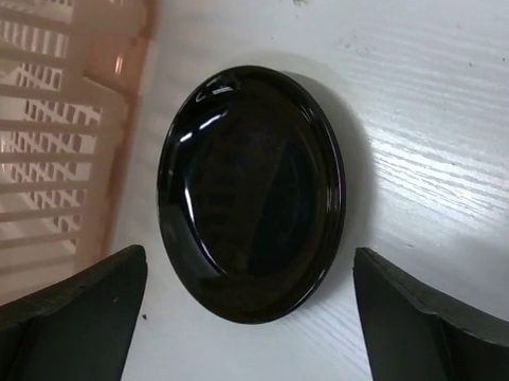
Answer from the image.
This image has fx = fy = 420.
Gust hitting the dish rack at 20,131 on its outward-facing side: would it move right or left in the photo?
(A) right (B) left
A
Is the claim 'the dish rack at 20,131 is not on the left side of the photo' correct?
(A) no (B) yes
A
